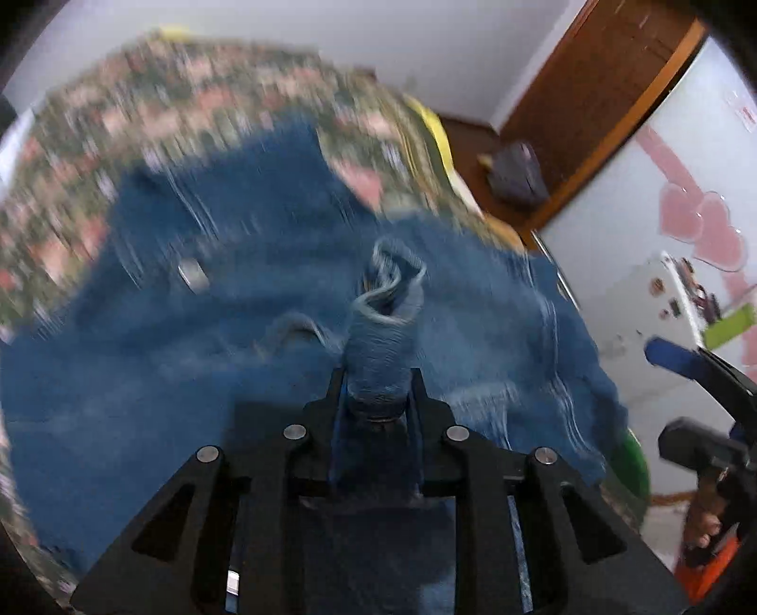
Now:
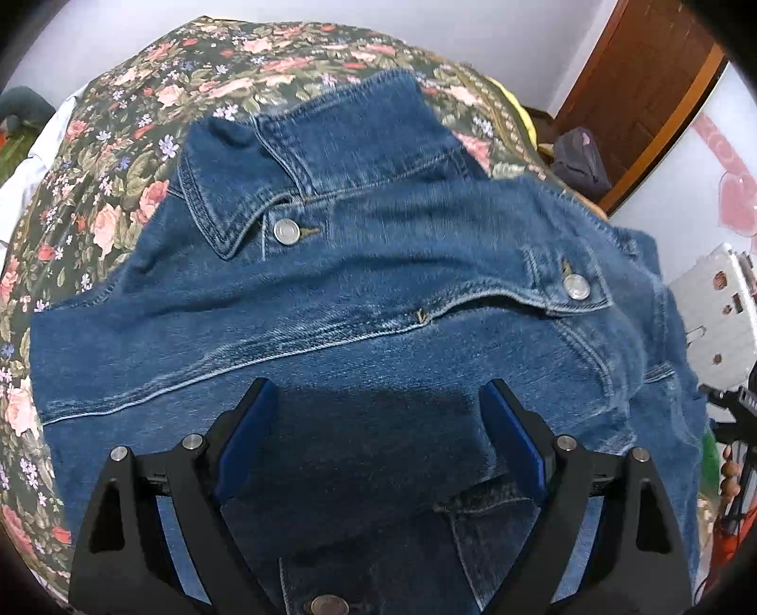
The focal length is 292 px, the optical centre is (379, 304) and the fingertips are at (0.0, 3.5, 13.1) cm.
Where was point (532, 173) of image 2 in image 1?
[422, 203]
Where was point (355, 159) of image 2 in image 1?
[250, 206]
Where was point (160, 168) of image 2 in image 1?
[98, 205]
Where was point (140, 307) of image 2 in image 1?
[85, 338]
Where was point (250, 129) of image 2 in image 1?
[168, 178]
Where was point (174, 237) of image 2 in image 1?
[109, 276]
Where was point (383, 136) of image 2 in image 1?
[277, 183]
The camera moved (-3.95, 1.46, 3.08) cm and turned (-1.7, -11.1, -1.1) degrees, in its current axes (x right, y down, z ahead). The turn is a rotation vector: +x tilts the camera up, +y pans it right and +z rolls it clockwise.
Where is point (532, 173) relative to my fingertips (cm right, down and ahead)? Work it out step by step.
Same point in image 1: (422, 203)
Lens distortion: too large to triangulate
Depth by eye ≈ 20.4 cm
Right of the camera ≈ 12.9 cm
Down from the camera ≈ -11.1 cm
From the fingertips = (right, down, depth) − fingertips = (12.9, -11.1, 20.4) − (0.0, 3.5, 13.1) = (12.9, -14.6, 7.3) cm
If I closed now, would that point be between the fingertips? no
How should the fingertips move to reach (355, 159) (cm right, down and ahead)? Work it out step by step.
Same point in image 1: (250, 206)
Lens distortion: large, but it mostly cancels out here
Without the rotation = (250, 206) rotated by (1.7, 11.1, 1.1) degrees = (314, 201)
Shift in y = 201 − 159 = 42 px
Pixels from centre = 201 − 304 = -103 px
Depth = (focal length × move down − pixels from centre × move ahead) / shift = (292 × 1.46 − (-103) × 3.08) / 42 = (426.32 − (-317.24)) / 42 = 743.56 / 42 = 17.7 cm
Right of the camera ≈ -1.7 cm
Down from the camera ≈ -9.7 cm
From the fingertips = (right, down, depth) − fingertips = (-1.7, -9.7, 17.7) − (0.0, 3.5, 13.1) = (-1.7, -13.2, 4.6) cm
If I closed now, would that point be between the fingertips? no
